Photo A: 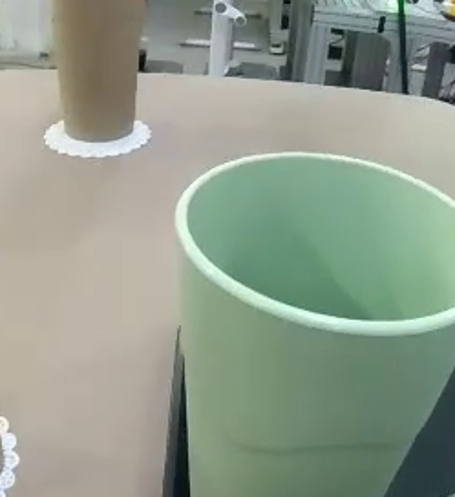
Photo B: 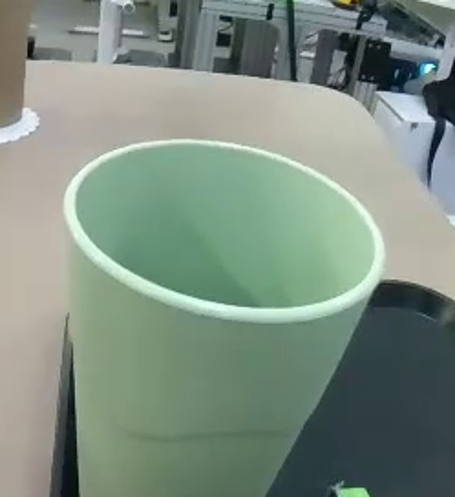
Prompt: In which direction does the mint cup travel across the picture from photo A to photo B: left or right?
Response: Left

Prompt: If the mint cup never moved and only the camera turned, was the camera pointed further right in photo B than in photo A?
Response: Yes

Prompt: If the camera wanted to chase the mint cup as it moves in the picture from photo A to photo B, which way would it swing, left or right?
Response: Left

